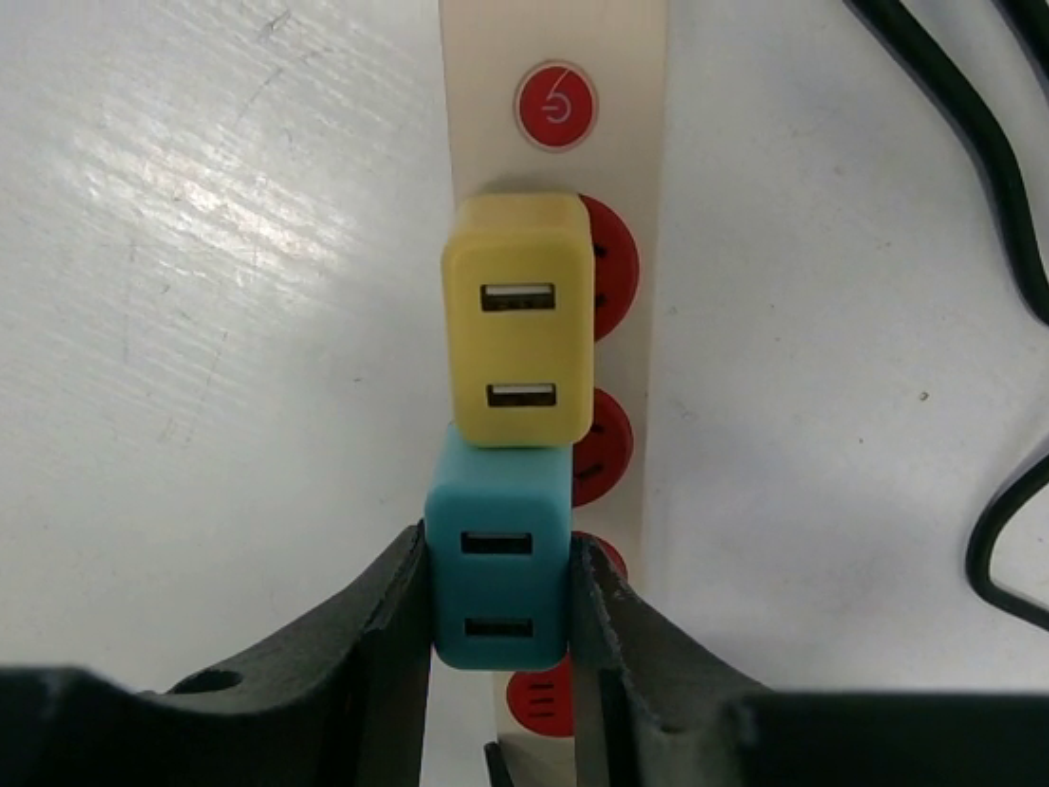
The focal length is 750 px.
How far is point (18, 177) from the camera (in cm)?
17.7
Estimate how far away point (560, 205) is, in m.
0.136
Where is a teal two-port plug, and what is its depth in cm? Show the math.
Location: (497, 575)
Edges: (496, 450), (496, 670)
Apparent span = 670 - 450 = 220 px
Real span ~ 4.1 cm
Depth = focal length * real span / apparent span = 750 * 4.1 / 220 = 14.0 cm
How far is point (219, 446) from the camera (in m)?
0.216
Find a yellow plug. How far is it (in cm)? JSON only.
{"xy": [522, 319], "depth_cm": 12.8}
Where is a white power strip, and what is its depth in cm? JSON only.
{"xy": [552, 57], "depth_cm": 14.8}
